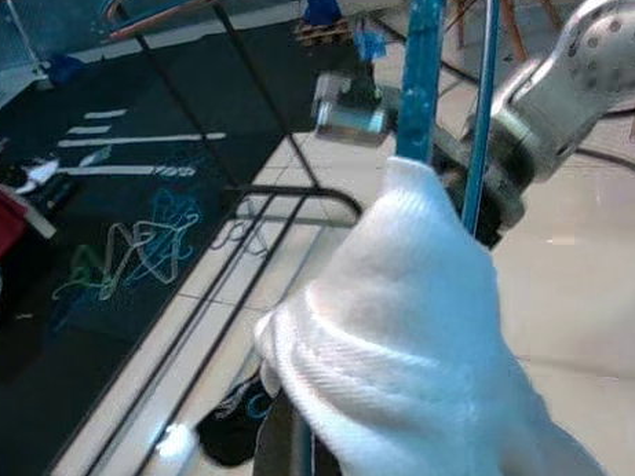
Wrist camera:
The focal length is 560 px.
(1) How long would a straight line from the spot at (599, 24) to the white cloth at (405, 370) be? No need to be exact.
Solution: approximately 31 cm
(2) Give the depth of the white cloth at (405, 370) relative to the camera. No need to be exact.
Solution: approximately 6 cm
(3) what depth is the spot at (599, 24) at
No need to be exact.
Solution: approximately 30 cm
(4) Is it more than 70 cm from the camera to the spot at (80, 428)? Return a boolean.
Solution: true
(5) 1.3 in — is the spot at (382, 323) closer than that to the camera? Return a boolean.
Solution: false
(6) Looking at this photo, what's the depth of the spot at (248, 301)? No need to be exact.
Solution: approximately 138 cm
